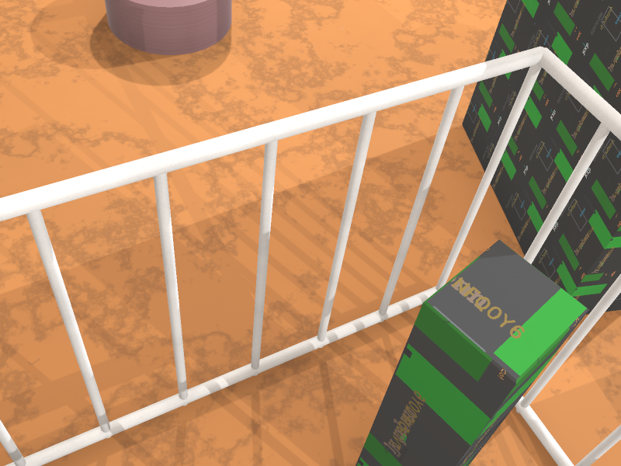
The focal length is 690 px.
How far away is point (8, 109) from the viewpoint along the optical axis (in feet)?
1.78

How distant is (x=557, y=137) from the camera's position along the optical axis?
0.44m

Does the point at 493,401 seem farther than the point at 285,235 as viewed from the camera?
No

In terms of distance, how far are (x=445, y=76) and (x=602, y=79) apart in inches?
5.94

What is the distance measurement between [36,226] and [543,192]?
0.34m

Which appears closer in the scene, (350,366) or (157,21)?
(350,366)

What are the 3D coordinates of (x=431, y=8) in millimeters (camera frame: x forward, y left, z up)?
(689, -122, 226)

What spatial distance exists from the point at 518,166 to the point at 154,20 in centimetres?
32.1

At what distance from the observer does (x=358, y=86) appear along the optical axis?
23.68 inches

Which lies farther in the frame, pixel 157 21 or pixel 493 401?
pixel 157 21

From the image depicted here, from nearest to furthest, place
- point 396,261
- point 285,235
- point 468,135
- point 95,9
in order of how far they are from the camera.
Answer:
point 396,261 → point 285,235 → point 468,135 → point 95,9

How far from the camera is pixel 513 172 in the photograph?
504 mm

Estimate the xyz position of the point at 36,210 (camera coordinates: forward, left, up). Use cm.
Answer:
(23.2, 9.3, 0.8)

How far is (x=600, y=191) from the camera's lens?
404 mm

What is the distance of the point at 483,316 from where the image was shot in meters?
0.24

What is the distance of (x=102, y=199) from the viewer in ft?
1.62

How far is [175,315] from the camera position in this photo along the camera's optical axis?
0.33 meters

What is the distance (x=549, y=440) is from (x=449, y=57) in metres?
0.37

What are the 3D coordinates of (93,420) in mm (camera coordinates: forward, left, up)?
(392, 124, -107)

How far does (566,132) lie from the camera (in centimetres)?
43.3

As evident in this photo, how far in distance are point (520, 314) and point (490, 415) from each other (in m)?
0.04

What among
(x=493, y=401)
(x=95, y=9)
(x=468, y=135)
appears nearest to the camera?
(x=493, y=401)

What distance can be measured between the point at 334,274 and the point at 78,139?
0.870ft
